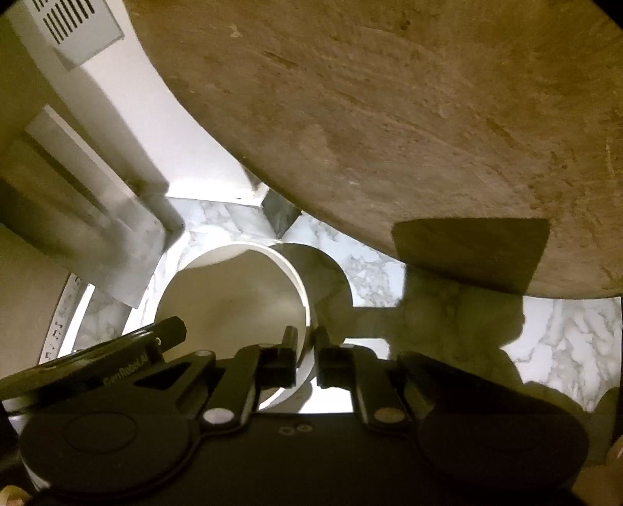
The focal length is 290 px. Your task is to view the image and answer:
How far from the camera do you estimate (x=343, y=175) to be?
136mm

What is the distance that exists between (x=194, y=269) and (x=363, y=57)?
0.531 ft

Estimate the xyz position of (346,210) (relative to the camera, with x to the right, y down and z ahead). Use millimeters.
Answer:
(24, -31, 165)

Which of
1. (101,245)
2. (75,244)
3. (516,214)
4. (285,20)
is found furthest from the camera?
(101,245)

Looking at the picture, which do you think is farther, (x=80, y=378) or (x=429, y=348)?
(x=429, y=348)

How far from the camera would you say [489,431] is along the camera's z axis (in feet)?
0.147

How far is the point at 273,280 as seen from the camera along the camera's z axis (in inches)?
7.89

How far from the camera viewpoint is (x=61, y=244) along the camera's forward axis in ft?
0.561

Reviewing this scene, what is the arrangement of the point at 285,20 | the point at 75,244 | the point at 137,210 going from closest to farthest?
1. the point at 285,20
2. the point at 75,244
3. the point at 137,210

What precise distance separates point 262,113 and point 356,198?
0.220ft

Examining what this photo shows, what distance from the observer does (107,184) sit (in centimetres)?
20.8

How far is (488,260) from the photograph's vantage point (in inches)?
6.27

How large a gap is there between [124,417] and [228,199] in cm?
19.0

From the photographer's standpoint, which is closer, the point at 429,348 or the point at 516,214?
the point at 516,214

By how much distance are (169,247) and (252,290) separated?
0.135 m

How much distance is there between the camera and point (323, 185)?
0.490ft

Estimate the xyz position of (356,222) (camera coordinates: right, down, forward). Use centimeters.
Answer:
(3.1, -2.5, 17.3)

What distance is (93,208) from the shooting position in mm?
198

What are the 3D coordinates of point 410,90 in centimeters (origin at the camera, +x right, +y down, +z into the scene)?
(3.6, -5.9, 8.1)

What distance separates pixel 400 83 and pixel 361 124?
0.084 ft

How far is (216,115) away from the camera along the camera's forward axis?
11.9 centimetres

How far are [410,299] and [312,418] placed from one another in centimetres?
17.0

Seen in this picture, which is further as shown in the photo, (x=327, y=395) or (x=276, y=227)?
(x=276, y=227)
